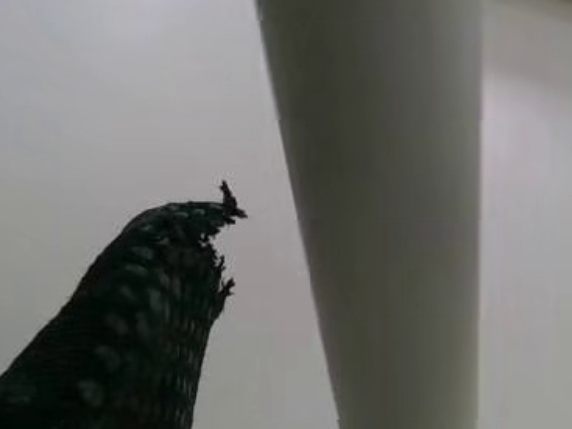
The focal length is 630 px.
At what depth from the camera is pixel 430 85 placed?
6.5 cm

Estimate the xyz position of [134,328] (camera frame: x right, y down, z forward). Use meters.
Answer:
(-0.016, 0.012, 0.072)

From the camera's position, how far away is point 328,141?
72mm

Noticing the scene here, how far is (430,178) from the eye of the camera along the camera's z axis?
7.2cm

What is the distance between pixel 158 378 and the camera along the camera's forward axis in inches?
2.93

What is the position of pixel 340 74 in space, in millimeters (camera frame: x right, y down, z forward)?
(6, -15, 68)

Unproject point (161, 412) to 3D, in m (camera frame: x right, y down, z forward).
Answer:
(-0.014, 0.023, 0.076)

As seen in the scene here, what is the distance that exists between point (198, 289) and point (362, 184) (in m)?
0.029

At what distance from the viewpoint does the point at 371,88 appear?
66 mm

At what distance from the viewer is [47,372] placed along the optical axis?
68mm

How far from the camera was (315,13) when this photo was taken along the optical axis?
2.58 inches

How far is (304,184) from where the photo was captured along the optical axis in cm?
7.9

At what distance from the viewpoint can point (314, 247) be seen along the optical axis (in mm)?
87

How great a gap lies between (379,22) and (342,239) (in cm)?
2.9

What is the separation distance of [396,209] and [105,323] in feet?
0.115
